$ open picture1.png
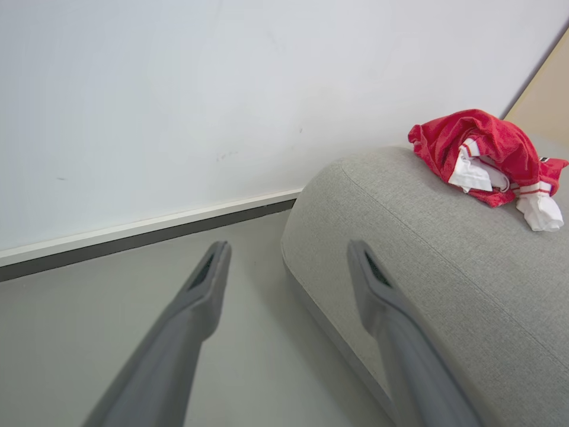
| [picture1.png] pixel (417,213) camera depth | 386 millimeters. |
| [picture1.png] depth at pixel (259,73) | 503 millimeters. |
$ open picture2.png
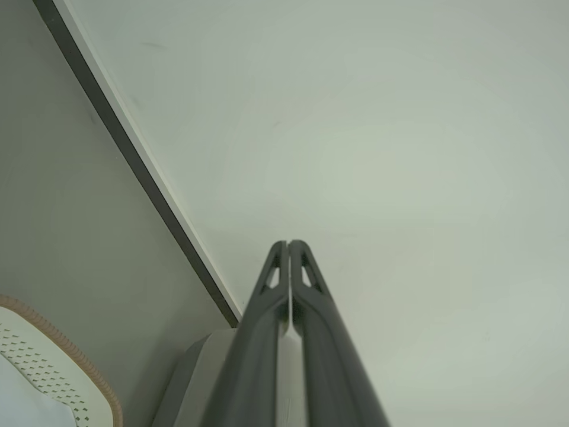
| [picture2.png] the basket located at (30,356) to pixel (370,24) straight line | 653 millimeters. |
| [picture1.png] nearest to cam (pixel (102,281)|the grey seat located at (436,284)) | The grey seat located at (436,284). |
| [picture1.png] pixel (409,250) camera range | 370 millimeters. |
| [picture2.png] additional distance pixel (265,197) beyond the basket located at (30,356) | 352 millimeters. |
